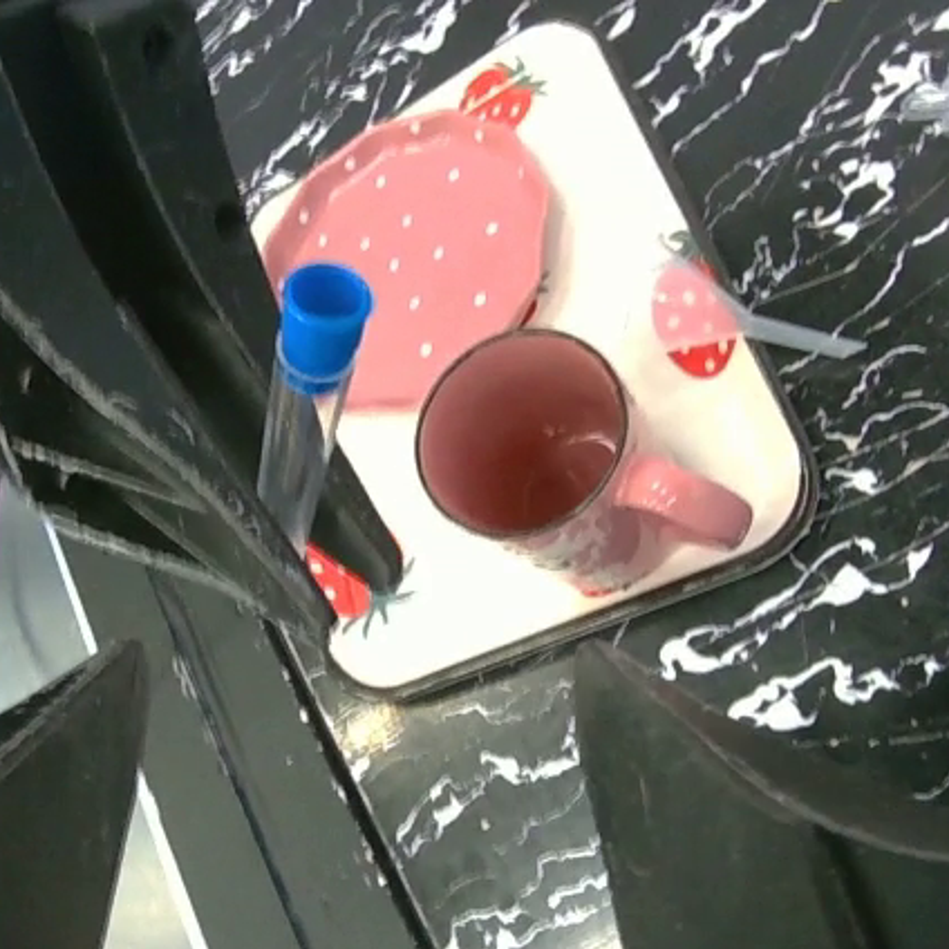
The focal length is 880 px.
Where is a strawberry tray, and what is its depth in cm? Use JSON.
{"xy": [477, 609], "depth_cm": 45.4}
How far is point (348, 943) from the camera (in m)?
0.452
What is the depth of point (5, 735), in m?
0.100
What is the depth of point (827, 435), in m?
0.397
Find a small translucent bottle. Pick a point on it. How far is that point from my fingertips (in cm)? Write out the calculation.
Where the fingertips would meet: at (358, 661), depth ≈ 14.9 cm
Small translucent bottle: at (327, 303), depth ≈ 12.6 cm
Forward = object depth - fingertip depth = 12.6 - 14.9 = -2.3 cm
Right of the fingertips ≈ -0.4 cm
Down from the fingertips ≈ -5.4 cm
Total distance = sqrt(forward^2 + right^2 + down^2) = sqrt((-2.3)^2 + (-0.4)^2 + (-5.4)^2) = 5.9 cm
